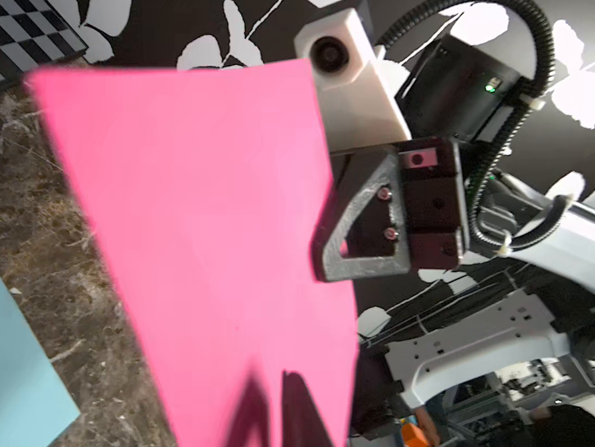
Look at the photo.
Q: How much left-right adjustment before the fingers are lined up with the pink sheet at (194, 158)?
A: left 0.5 inches
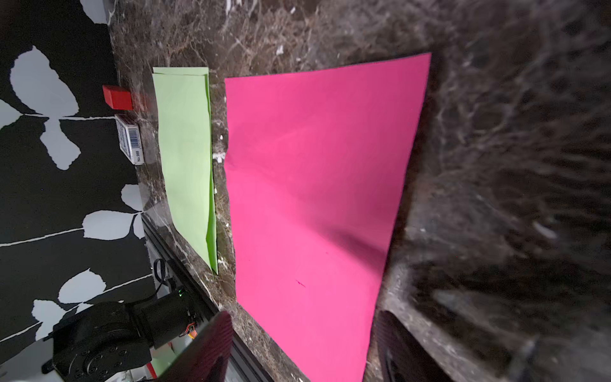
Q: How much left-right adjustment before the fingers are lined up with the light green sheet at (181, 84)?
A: left 5.0 inches
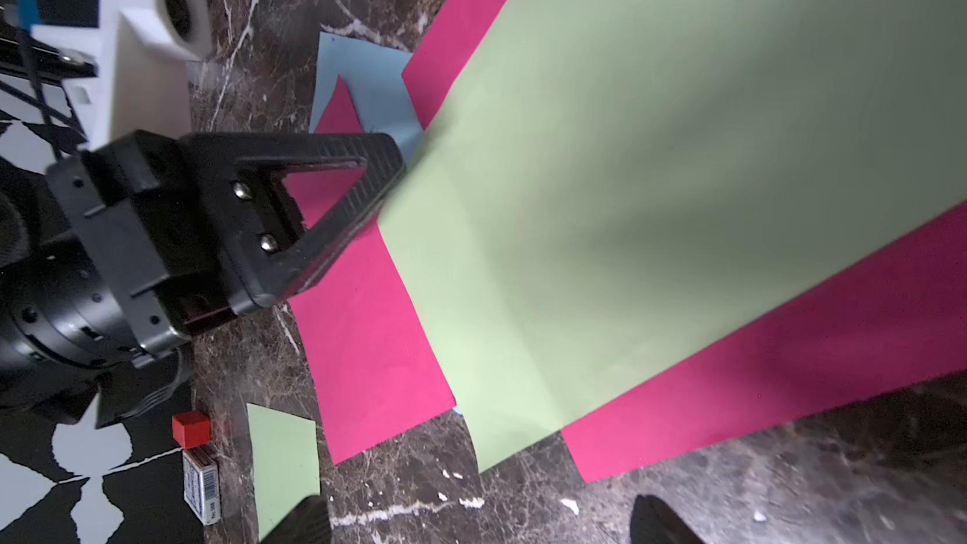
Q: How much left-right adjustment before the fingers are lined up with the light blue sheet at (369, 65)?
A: left 2.7 inches
